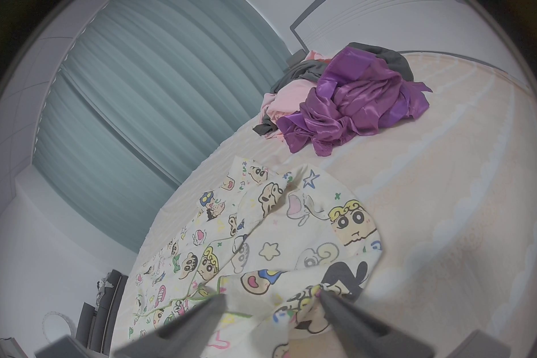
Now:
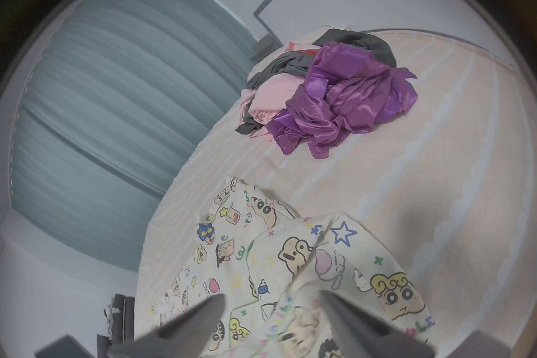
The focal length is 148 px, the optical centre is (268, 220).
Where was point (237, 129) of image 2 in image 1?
[254, 129]
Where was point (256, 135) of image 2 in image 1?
[272, 136]
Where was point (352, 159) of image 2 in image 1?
[353, 156]
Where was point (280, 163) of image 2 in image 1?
[286, 159]
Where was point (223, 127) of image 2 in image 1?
[246, 129]
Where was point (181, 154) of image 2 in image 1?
[203, 151]
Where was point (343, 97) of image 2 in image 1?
[350, 98]
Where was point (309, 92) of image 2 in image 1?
[319, 93]
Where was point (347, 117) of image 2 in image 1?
[353, 118]
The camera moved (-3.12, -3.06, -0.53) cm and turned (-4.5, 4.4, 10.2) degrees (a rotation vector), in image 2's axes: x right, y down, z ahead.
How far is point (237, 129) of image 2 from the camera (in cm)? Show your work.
Same point in image 1: (254, 129)
Lens distortion: too large to triangulate
Depth by eye ≈ 35.2 cm
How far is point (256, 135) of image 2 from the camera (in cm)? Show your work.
Same point in image 1: (272, 136)
Lens distortion: too large to triangulate
Depth by eye ≈ 36.7 cm
